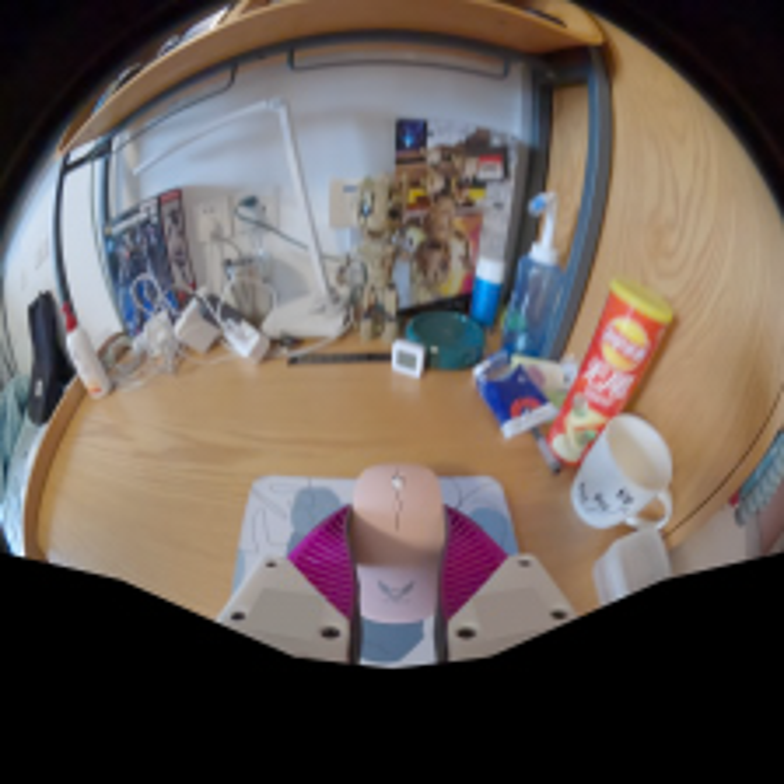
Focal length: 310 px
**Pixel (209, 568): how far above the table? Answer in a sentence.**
It's 0 mm up.

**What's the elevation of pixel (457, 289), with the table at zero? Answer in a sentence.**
It's 65 mm up.

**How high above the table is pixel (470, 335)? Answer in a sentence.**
It's 28 mm up.

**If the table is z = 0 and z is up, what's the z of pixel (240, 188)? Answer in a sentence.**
It's 263 mm up.

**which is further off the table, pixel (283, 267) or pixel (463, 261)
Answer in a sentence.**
Pixel (463, 261) is higher.

